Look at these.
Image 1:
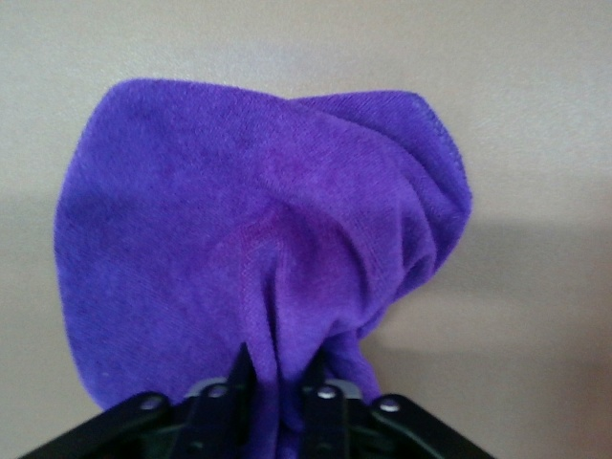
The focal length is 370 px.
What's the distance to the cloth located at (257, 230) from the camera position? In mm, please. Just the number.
138
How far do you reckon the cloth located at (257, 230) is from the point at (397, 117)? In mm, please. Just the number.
70
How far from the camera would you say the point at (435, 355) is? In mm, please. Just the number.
169
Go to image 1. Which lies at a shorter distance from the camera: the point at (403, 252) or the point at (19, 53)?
point at (403, 252)
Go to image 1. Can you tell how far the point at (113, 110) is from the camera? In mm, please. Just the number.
148
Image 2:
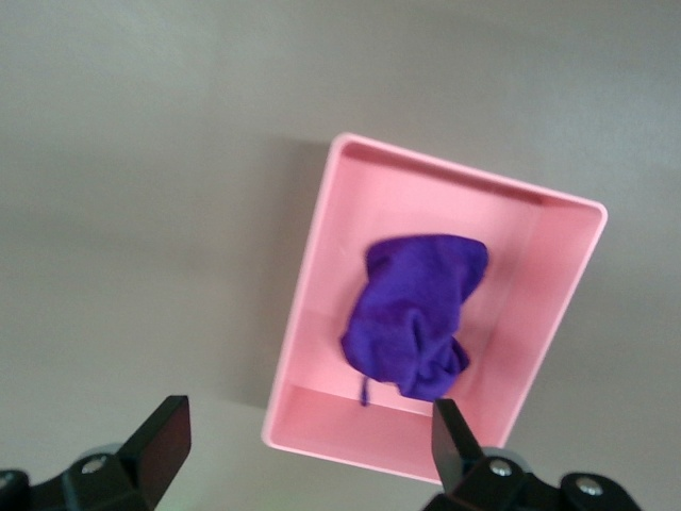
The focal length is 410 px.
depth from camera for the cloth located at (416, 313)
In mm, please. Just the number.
439
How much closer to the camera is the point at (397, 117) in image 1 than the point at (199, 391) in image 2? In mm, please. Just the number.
381
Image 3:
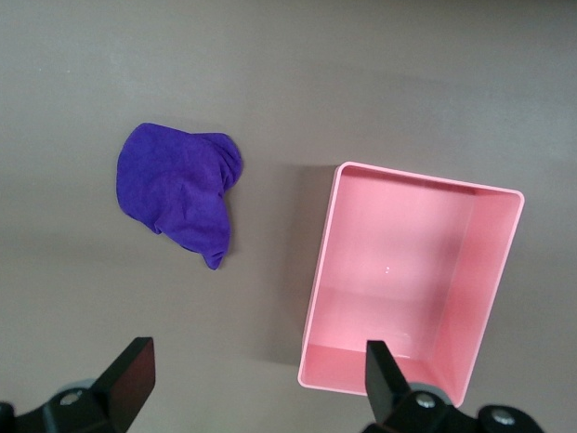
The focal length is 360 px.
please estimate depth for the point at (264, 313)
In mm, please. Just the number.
594
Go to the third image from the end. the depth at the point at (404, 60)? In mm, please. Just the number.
151
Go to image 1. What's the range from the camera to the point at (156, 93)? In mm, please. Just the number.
145
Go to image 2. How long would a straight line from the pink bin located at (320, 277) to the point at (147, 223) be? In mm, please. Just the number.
204
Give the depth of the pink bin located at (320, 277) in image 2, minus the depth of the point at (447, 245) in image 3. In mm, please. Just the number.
-89
